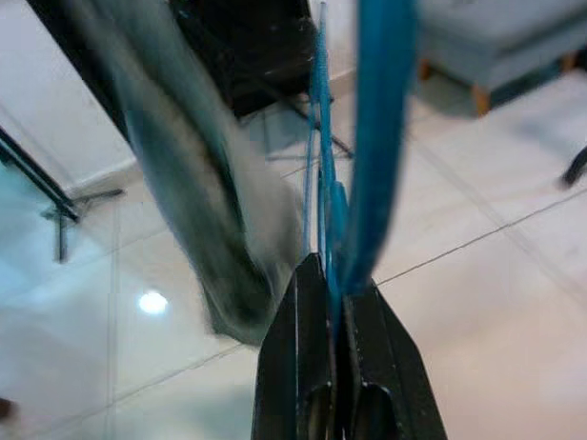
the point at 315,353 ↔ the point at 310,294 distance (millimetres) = 12
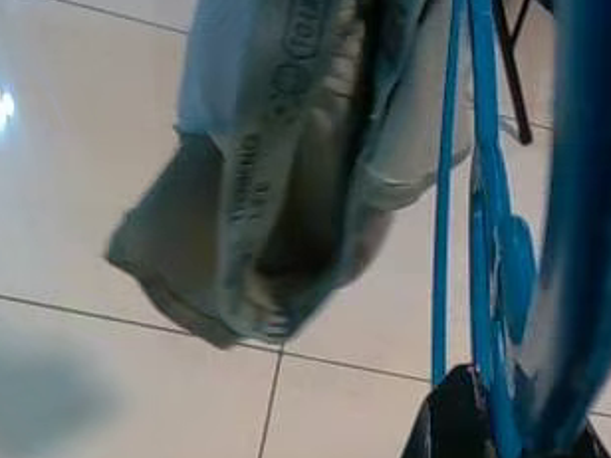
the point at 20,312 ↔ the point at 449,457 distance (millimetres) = 999
